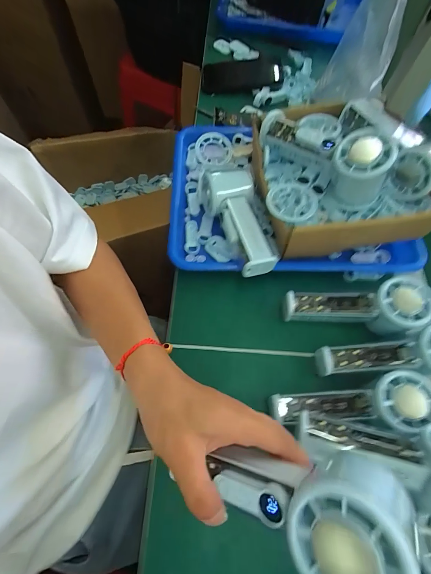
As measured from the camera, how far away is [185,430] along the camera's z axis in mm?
182

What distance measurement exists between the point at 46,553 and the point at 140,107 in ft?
3.662

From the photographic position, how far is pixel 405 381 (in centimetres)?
27.2

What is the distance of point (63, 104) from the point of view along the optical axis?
4.352 feet

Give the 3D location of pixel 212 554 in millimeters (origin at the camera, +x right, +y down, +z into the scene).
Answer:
(-3, 254, 264)

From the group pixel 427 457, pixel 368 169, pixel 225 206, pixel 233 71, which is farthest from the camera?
pixel 233 71

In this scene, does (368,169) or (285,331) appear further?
(285,331)

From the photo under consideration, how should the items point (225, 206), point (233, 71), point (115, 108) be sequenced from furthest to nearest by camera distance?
point (115, 108) > point (233, 71) > point (225, 206)

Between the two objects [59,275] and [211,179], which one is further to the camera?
[211,179]

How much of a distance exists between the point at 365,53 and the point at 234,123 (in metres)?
0.204

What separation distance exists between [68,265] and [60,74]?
1413 mm

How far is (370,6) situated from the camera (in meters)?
0.386

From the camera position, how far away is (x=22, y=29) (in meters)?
1.044

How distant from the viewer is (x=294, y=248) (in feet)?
1.172

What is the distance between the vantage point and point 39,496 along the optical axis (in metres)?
0.269

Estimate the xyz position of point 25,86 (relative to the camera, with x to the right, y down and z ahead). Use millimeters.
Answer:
(-863, -913, 1261)

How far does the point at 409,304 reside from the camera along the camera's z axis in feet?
0.982

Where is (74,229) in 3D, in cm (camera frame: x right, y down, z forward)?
(-13.9, -5.6, 27.2)

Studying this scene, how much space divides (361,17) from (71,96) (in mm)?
1342

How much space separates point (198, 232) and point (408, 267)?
27.9 cm

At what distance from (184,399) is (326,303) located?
0.204 m

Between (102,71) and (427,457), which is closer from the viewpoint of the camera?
(427,457)

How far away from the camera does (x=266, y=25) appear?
1.821 ft
